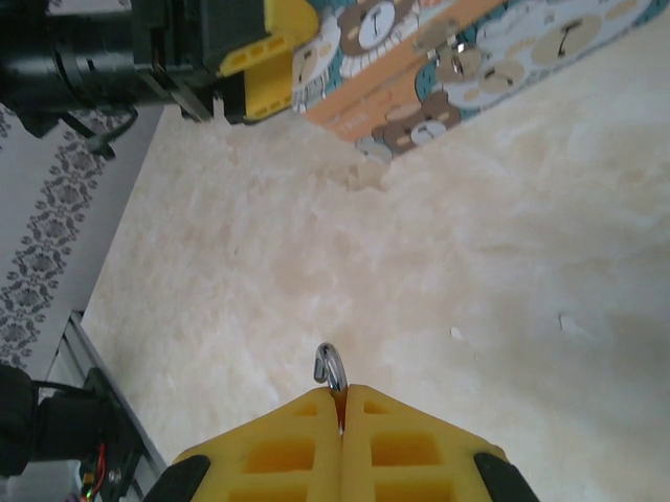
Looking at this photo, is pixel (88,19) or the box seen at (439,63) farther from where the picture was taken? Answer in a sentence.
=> Pixel (88,19) is deeper.
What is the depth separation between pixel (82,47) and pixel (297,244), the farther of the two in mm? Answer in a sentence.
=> Pixel (297,244) is farther by 80 mm.
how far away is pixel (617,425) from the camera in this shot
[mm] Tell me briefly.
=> Somewhere near 151 mm.
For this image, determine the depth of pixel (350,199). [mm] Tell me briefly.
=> About 289 mm from the camera.
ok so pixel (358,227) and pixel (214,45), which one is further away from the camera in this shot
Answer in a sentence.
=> Pixel (358,227) is the farther one.
